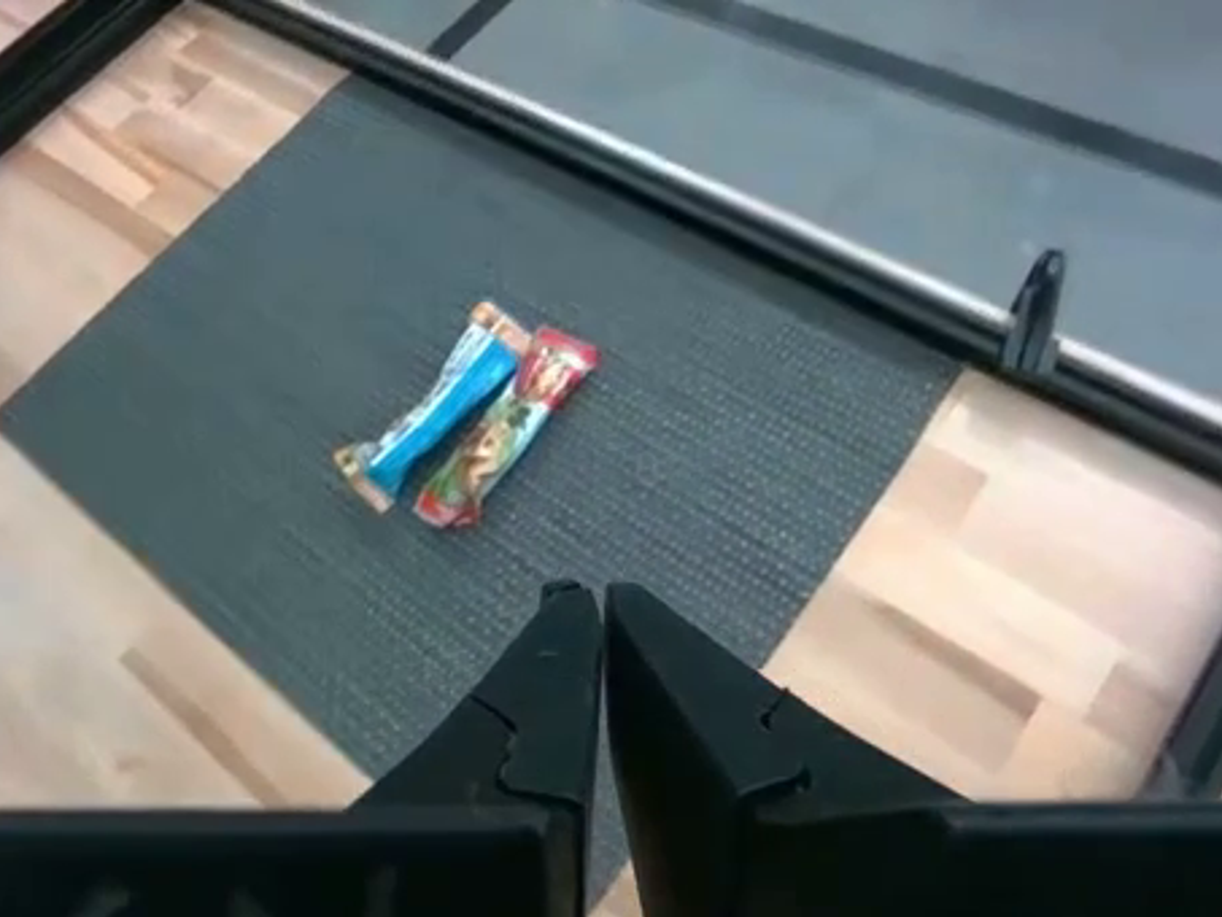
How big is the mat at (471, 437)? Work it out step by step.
Physical size ≈ 35.1 cm
Edges: (260, 667), (666, 226)
Apparent size = √((666 - 260)² + (667 - 226)²) = 599 px
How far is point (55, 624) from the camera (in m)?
0.496
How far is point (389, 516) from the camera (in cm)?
48.9
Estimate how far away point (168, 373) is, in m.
0.562
